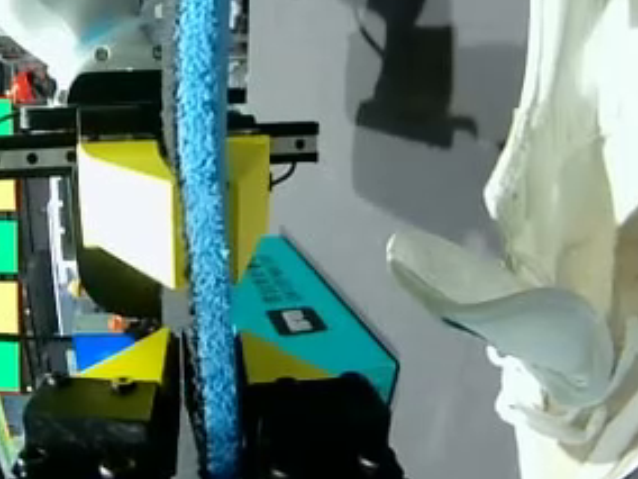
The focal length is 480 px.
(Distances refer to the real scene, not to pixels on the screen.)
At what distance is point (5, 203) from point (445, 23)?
7.29 metres

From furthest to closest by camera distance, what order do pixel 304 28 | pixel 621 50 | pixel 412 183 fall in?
1. pixel 304 28
2. pixel 412 183
3. pixel 621 50

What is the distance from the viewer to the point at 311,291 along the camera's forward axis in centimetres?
58.4

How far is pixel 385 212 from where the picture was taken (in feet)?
1.55

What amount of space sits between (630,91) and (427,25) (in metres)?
0.23

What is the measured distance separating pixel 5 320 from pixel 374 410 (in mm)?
7680

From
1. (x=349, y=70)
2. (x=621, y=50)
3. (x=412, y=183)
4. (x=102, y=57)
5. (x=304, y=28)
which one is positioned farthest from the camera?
(x=304, y=28)

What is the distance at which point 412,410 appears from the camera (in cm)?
43.8

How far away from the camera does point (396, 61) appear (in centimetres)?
42.4

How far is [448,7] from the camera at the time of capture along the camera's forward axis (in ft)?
1.12

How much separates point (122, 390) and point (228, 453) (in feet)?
0.07

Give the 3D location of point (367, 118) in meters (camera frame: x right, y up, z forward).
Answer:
(0.053, 0.125, 0.487)

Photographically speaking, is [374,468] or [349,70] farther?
[349,70]

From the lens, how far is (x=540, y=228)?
204mm

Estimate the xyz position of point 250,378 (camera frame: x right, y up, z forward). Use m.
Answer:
(-0.012, -0.026, 0.084)

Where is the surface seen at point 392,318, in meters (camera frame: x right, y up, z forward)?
(0.074, -0.079, 0.470)

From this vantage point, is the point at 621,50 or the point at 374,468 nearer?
the point at 374,468

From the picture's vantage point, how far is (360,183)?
1.691 feet

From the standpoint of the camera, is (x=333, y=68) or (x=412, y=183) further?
(x=333, y=68)

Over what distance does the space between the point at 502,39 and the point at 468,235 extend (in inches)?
5.80

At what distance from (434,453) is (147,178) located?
0.41 m

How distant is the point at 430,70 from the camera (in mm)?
379

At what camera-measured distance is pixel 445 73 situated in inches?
14.26
